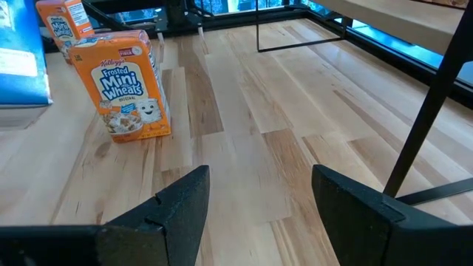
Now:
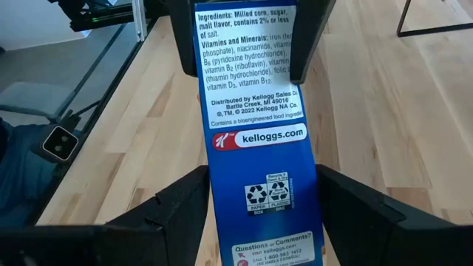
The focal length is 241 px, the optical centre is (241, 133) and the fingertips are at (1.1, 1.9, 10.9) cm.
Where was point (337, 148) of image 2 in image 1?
[220, 119]
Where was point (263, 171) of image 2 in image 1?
out of view
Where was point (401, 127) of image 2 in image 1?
[267, 97]
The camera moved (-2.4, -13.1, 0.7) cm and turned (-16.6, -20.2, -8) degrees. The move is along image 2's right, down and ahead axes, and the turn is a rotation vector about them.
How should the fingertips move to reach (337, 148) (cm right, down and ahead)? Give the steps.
Match in image 1: (220, 119)
Lens distortion: small
With the camera's turn undone = (220, 119) rotated by (16.6, 20.2, 8) degrees = (316, 47)
Disparity in y = 47 − 148 = -101 px
Pixels from centre = 47 − 133 = -86 px
Depth = (focal length × move down − pixels from centre × move ahead) / disparity = (241 × (-13.1) − (-86) × 0.7) / (-101) = (-3157.1 − (-60.2)) / (-101) = -3096.9 / (-101) = 30.7 cm
Right of the camera = (x − centre x) × depth / focal length = (337 − 241) × 30.7 / 241 = 12.2 cm
Down from the camera = (y − centre y) × depth / focal length = (148 − 133) × 30.7 / 241 = 1.9 cm
From the fingertips = (right, down, depth) − fingertips = (12.2, 1.9, 30.7) − (1.1, 1.9, 10.9) = (11.1, 0.0, 19.8) cm
Would closing now pinch that exact spot? no
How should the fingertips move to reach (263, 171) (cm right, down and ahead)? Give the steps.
Match in image 1: out of view, so can't triangulate
Estimated depth ≈ 8.5 cm
Right of the camera = (x − centre x) × depth / focal length = (263 − 241) × 8.5 / 241 = 0.8 cm
Down from the camera = (y − centre y) × depth / focal length = (171 − 133) × 8.5 / 241 = 1.3 cm
From the fingertips = (right, down, depth) − fingertips = (0.8, 1.3, 8.5) − (1.1, 1.9, 10.9) = (-0.3, -0.6, -2.4) cm
Would closing now pinch that exact spot? maybe
